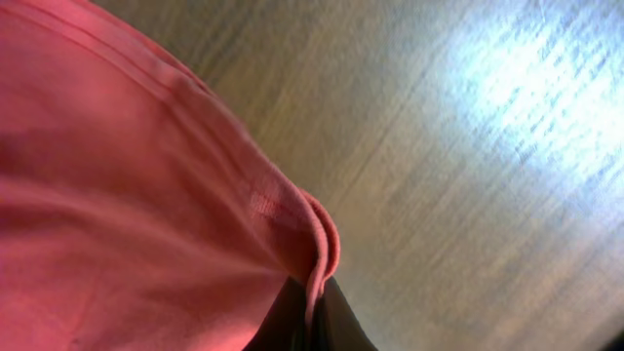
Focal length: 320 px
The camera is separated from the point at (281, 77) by 14.9 centimetres.
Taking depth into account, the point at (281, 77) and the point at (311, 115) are 2.3 centimetres apart.
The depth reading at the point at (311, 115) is 15.7 centimetres.
